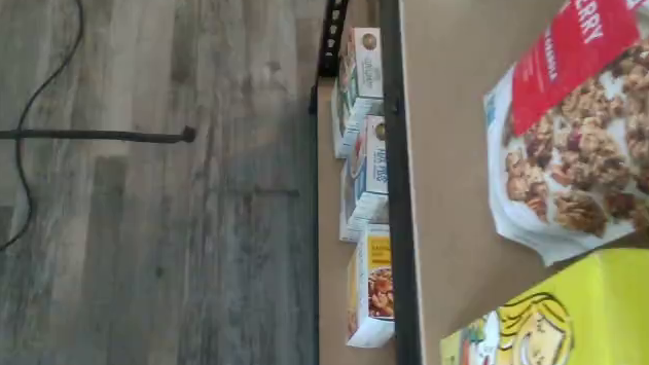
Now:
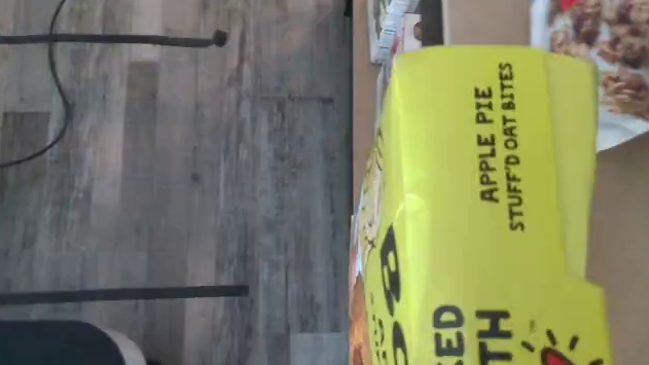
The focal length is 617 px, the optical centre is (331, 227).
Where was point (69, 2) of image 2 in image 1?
[39, 100]
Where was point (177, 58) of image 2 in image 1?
[145, 153]
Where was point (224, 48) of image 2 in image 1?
[192, 144]
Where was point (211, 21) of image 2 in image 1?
[180, 118]
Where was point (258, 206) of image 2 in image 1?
[224, 299]
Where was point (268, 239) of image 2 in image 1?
[233, 333]
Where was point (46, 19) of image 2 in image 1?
[15, 116]
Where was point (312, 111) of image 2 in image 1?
[278, 205]
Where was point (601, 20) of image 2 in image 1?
[552, 146]
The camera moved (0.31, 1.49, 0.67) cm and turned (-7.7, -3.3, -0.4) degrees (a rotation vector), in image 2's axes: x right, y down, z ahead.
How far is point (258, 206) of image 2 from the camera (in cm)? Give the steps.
Same point in image 1: (224, 299)
Lens distortion: small
Without the rotation = (224, 299) rotated by (7.7, 3.3, 0.4) degrees = (261, 215)
Parallax in y = 215 - 206 = 9 px, too small to triangulate
Estimated depth ≈ 107.0 cm
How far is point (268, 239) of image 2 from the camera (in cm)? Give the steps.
Same point in image 1: (233, 333)
Lens distortion: small
Without the rotation = (233, 333) rotated by (7.7, 3.3, 0.4) degrees = (270, 248)
Parallax in y = 248 - 239 = 9 px, too small to triangulate
Estimated depth ≈ 105.7 cm
